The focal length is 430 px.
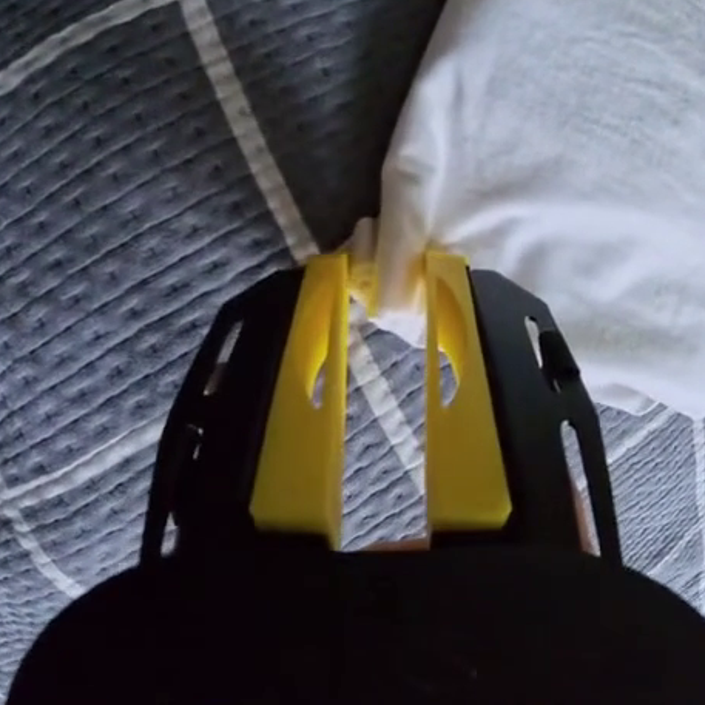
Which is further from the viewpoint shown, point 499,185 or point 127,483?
point 127,483

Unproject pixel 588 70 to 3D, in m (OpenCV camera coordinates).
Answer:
(0.115, -0.135, 0.159)

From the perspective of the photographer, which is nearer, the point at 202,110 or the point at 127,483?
the point at 202,110

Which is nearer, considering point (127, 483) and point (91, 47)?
point (91, 47)

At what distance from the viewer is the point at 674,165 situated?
0.178 meters

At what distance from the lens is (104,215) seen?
0.181 m

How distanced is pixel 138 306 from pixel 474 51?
0.195 m

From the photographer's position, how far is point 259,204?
0.643 ft

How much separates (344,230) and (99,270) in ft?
0.399

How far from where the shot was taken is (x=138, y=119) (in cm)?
17.2

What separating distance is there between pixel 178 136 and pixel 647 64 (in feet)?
0.814

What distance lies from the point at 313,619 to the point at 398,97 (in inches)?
8.50

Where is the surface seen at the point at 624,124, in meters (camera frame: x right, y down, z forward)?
(0.138, -0.112, 0.169)

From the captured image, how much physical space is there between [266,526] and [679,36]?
0.989ft

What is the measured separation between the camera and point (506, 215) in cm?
17.8

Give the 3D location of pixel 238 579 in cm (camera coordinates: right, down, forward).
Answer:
(-1.6, 3.1, 5.5)

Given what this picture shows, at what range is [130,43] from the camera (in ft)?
0.522

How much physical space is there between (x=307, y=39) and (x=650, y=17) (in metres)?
0.195

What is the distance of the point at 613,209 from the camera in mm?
182

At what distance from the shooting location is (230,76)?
174 mm

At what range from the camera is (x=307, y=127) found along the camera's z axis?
0.190 meters
